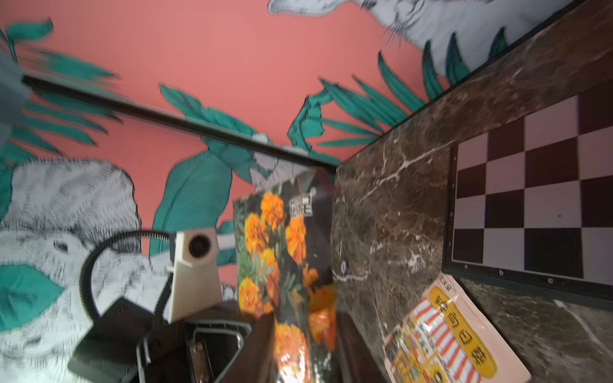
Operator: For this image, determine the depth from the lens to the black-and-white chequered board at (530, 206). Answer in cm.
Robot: 17.4
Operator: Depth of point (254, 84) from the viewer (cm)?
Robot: 45.4
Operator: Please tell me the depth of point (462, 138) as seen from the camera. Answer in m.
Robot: 0.281
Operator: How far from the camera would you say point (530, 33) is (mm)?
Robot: 240
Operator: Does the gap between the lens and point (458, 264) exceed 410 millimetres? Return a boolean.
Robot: False
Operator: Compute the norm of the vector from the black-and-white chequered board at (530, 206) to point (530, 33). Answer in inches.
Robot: 7.9
